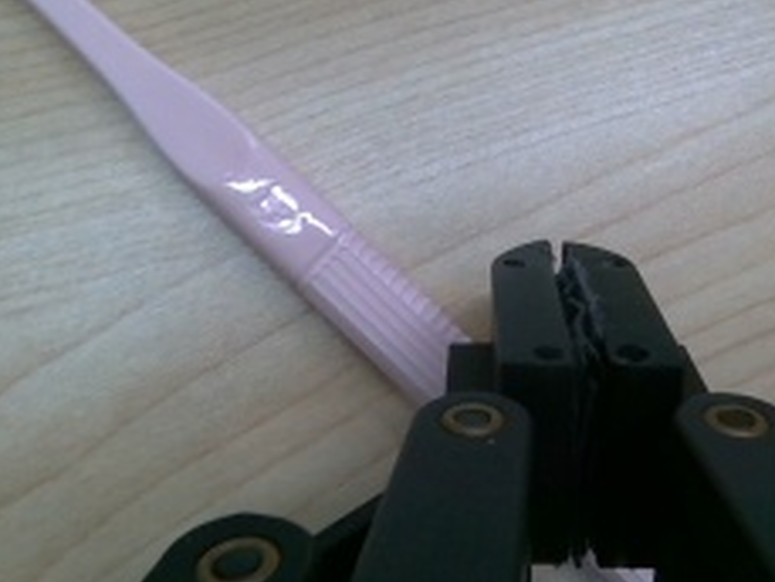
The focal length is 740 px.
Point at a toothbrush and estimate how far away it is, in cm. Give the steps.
Location: (282, 218)
Opposite edges: (157, 143), (204, 94)
Span in the image = sqrt((204 - 157)**2 + (143 - 94)**2) = 68 px
Actual span ~ 1.0 cm
Distance from the camera = focal length * actual span / span in the image = 740 * 1.0 / 68 = 10.9 cm
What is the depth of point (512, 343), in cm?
8.1
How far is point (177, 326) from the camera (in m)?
0.109
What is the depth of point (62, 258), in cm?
10.7
